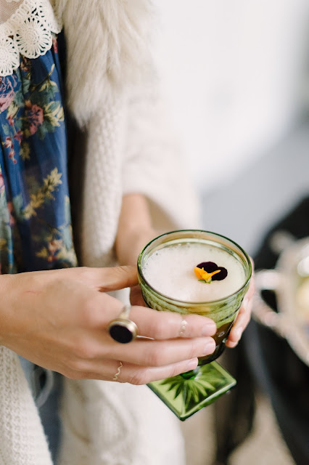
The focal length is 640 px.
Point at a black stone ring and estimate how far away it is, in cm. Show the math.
Pixel: (122, 327)
Edge pixels: (122, 343), (125, 305)
Span in the image = √((125 − 122)² + (343 − 305)²) = 38 px
True span ≈ 2.5 cm
Depth = focal length × true span / span in the image = 640 × 2.5 / 38 = 42.1 cm
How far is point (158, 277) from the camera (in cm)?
46.6
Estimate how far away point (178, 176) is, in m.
0.67
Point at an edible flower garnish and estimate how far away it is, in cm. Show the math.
Pixel: (209, 272)
Edge pixels: (194, 270), (227, 274)
Span in the image = √((227 − 194)² + (274 − 270)²) = 33 px
True span ≈ 2.4 cm
Depth = focal length × true span / span in the image = 640 × 2.4 / 33 = 46.5 cm
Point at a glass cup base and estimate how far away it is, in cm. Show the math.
Pixel: (194, 389)
Edge pixels: (161, 399), (232, 376)
Span in the image = √((232 − 161)² + (399 − 376)²) = 75 px
True span ≈ 6.1 cm
Depth = focal length × true span / span in the image = 640 × 6.1 / 75 = 52.1 cm
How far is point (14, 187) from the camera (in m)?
0.51
